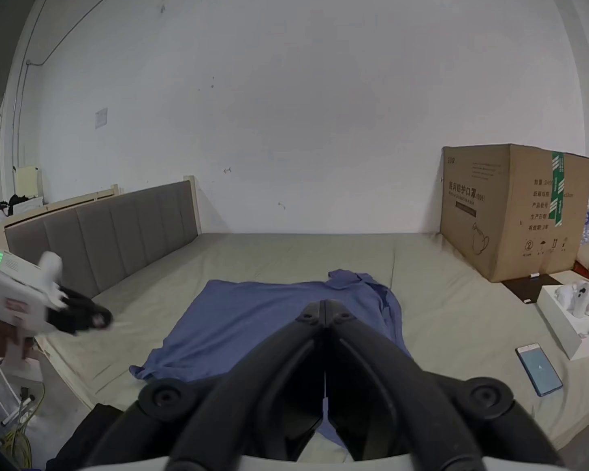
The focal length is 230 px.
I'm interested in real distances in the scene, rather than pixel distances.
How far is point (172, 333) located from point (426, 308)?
72.2 centimetres

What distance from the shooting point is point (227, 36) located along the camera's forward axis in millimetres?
1037

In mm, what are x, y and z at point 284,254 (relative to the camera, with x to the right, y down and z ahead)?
(-44, 90, 1058)

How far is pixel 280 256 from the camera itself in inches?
41.02

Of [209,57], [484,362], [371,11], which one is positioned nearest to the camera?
[484,362]

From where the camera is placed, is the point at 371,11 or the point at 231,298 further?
the point at 371,11

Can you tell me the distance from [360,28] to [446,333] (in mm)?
1455

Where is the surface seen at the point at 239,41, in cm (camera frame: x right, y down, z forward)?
(-38.1, -115.4, 103.7)

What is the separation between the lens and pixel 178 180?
1.42 meters

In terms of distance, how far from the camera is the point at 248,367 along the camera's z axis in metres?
0.07

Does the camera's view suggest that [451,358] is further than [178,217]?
No

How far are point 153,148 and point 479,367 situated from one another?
6.502ft

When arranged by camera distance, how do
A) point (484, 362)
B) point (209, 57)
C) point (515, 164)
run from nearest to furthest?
1. point (484, 362)
2. point (515, 164)
3. point (209, 57)

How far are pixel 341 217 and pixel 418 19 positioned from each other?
129.3 centimetres

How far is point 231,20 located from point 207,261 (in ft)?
4.78

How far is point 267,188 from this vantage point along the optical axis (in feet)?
4.28

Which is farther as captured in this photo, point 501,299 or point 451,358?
point 501,299

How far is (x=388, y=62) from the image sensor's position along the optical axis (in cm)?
91.5

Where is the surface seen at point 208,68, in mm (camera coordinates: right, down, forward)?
(-578, -1020, 1130)

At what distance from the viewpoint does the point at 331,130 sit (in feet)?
3.67

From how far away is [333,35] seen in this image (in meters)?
0.93

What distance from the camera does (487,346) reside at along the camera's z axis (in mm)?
381

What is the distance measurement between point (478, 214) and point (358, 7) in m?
1.28
